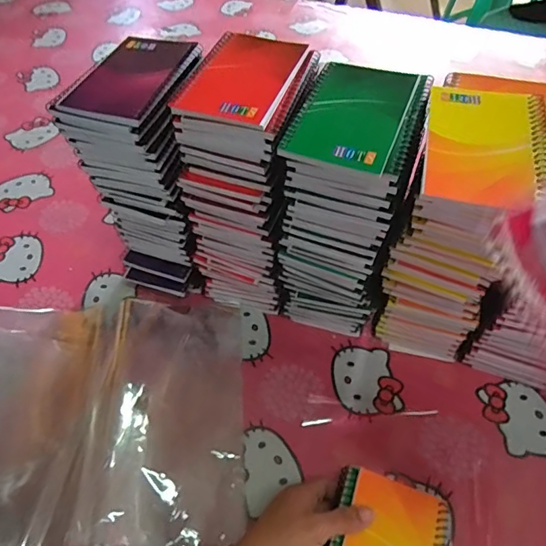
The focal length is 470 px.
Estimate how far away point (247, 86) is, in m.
0.398
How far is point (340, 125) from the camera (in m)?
0.368
